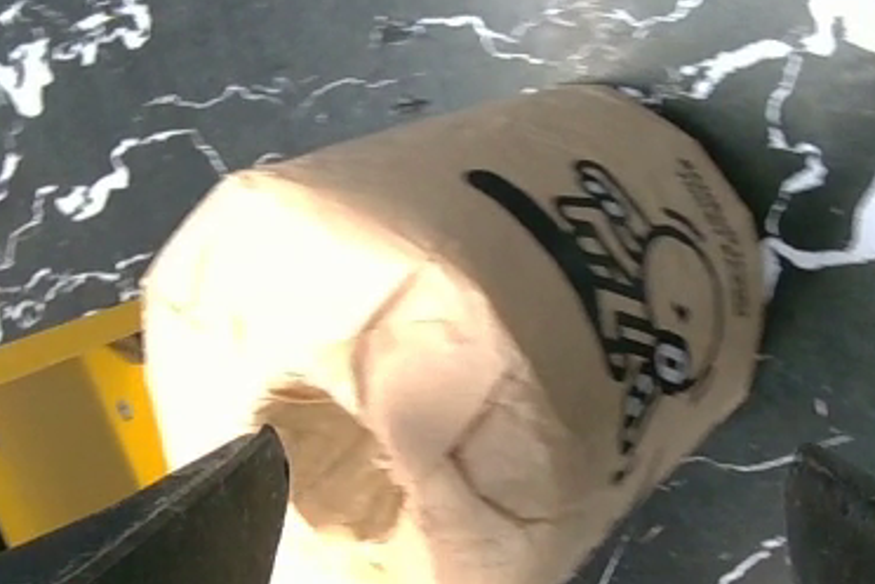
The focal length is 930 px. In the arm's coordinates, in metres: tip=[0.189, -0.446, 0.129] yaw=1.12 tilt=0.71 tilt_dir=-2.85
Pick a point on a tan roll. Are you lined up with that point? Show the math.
Tan roll: at (488, 314)
Spot straight below the gripper: (528, 462)
Error right in the image ≈ -0.007 m
Error up in the image ≈ 0.024 m
Image right, in the arm's axes = (cos(yaw), sin(yaw)) = (cos(1.12), sin(1.12)) = (0.436, 0.900)
Image up, in the arm's axes = (-sin(yaw), cos(yaw)) = (-0.900, 0.436)
Move = error right × image right + error up × image up = -0.007 × (0.436, 0.900) + 0.024 × (-0.900, 0.436) = (-0.025, 0.004) m
Target = tip + move = (0.189, -0.446) + (-0.025, 0.004) = (0.164, -0.442) m
Length of the move = √((-0.025)² + 0.004²) = 0.025 m
Lined up (within 0.02 m)? 0.025 ≥ 0.02, so no
